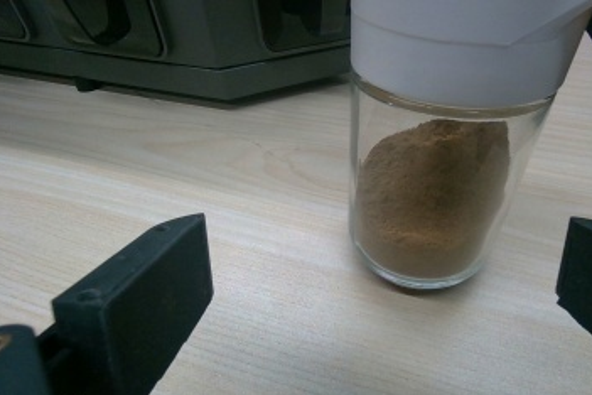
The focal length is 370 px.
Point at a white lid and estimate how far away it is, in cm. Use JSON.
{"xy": [474, 54], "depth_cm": 8.3}
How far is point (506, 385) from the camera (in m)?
0.11
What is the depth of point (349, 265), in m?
0.15
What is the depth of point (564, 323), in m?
0.13
